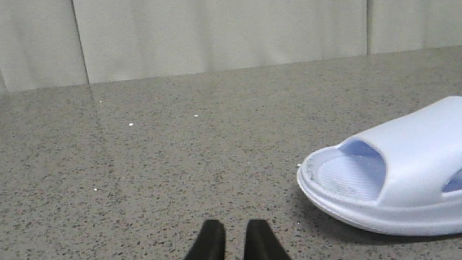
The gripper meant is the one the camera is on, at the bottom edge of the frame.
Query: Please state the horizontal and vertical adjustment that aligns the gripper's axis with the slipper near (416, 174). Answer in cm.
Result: 10.4 centimeters to the right; 3.0 centimeters down
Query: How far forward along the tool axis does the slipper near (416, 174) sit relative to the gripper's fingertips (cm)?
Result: 10.8 centimeters
